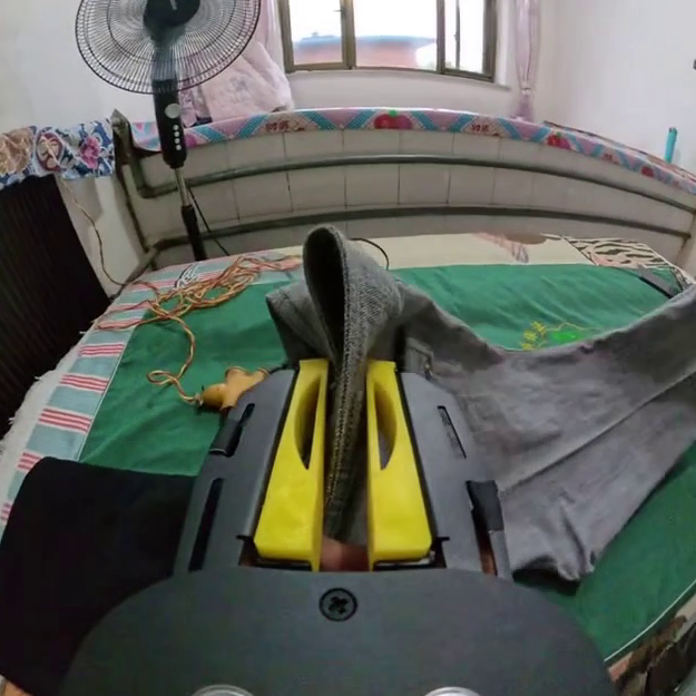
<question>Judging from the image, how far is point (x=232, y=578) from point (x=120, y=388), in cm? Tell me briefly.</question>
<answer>As the crow flies, point (x=232, y=578) to point (x=120, y=388) is 56.4 cm.</answer>
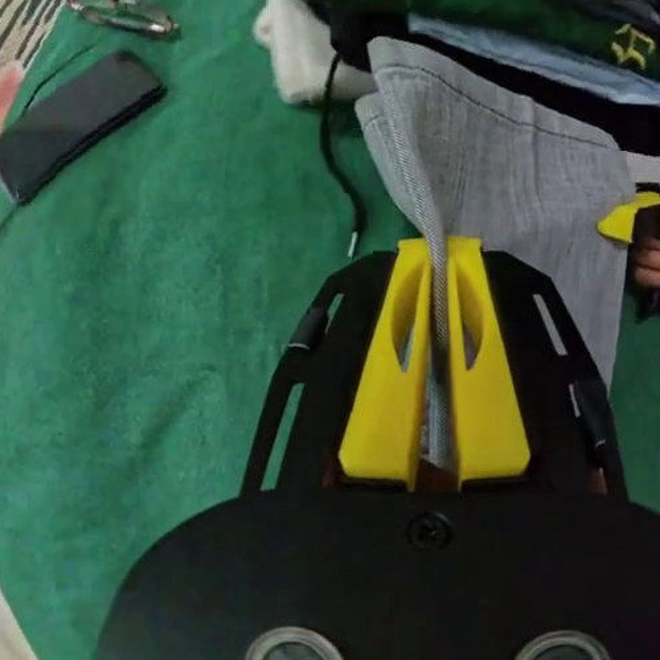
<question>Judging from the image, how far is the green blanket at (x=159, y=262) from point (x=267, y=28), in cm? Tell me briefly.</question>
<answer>As the crow flies, the green blanket at (x=159, y=262) to point (x=267, y=28) is 25.2 cm.</answer>
